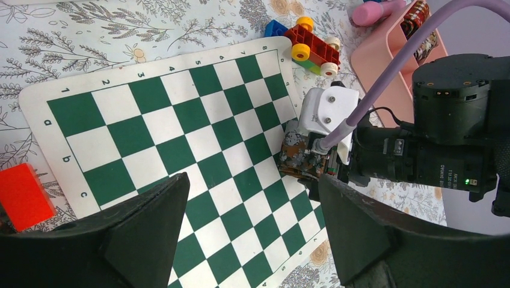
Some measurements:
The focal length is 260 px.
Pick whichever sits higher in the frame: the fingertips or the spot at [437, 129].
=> the spot at [437, 129]
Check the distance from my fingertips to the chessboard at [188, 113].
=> 0.195 m
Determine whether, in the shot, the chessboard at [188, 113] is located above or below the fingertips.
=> above
